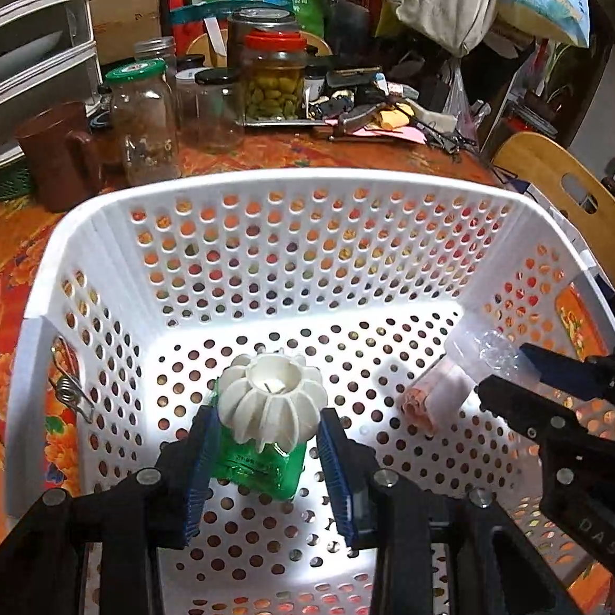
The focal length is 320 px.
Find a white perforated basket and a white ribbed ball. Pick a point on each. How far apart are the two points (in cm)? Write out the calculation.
White perforated basket: at (275, 177), depth ~ 14.2 cm
White ribbed ball: at (273, 403), depth ~ 10.6 cm
Offset across the image ~ 9.8 cm
Depth offset = 14.2 - 10.6 = 3.6 cm
Straight-line distance = sqrt(offset across the image**2 + depth offset**2) = sqrt(9.8**2 + 3.6**2) = 10.4 cm
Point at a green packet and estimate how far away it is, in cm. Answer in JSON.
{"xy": [260, 469], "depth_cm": 16.1}
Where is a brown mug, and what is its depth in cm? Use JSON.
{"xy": [57, 155], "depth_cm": 24.8}
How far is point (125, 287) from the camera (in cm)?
16.8
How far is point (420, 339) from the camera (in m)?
0.229
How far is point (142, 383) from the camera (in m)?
0.200
